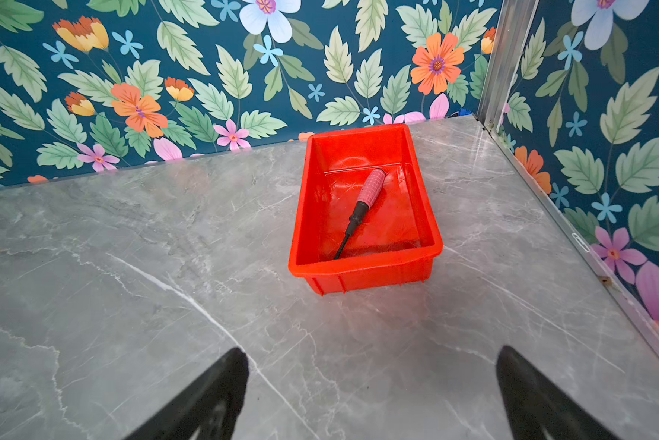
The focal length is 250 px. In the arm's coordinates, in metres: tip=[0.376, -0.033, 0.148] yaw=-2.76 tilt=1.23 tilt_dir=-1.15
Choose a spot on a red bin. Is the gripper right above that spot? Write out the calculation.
Red bin: at (333, 173)
Where the gripper would land: (383, 415)
Offset right in the picture ≈ -0.055 m
Offset up in the picture ≈ 0.266 m
Picture right, in the arm's axes = (cos(yaw), sin(yaw)) = (cos(-2.76), sin(-2.76)) = (-0.928, -0.372)
Picture up, in the arm's axes = (-sin(yaw), cos(yaw)) = (0.372, -0.928)
Move = offset right × picture right + offset up × picture up = -0.055 × (-0.928, -0.372) + 0.266 × (0.372, -0.928) = (0.150, -0.226) m
Goal = tip + move = (0.376, -0.033) + (0.150, -0.226) = (0.526, -0.259) m
Length of the move = √(0.150² + (-0.226)²) = 0.271 m
Lined up (within 0.02 m)? 0.271 ≥ 0.02, so no
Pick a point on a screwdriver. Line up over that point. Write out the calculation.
Screwdriver: at (375, 179)
Where the gripper would land: (383, 415)
Offset right in the picture ≈ 0.006 m (measured parallel to the ground, though from here the point appears left of the landing spot)
Offset up in the picture ≈ 0.224 m
Picture right, in the arm's axes = (cos(yaw), sin(yaw)) = (cos(-2.76), sin(-2.76)) = (-0.928, -0.372)
Picture up, in the arm's axes = (-sin(yaw), cos(yaw)) = (0.372, -0.928)
Move = offset right × picture right + offset up × picture up = 0.006 × (-0.928, -0.372) + 0.224 × (0.372, -0.928) = (0.078, -0.210) m
Goal = tip + move = (0.376, -0.033) + (0.078, -0.210) = (0.454, -0.243) m
Length of the move = √(0.078² + (-0.210)²) = 0.224 m
Lined up to begin with (within 0.02 m)? 0.224 ≥ 0.02, so no
